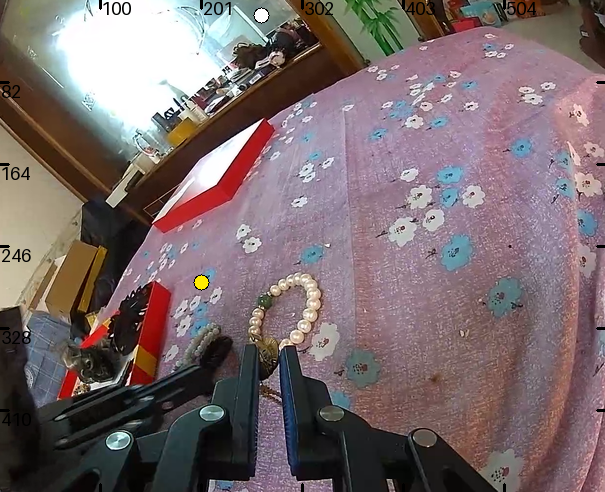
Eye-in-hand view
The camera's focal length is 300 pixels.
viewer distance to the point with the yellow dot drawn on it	35.1 centimetres.
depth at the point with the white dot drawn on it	140.8 centimetres.
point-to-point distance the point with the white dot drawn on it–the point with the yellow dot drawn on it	177.9 centimetres.
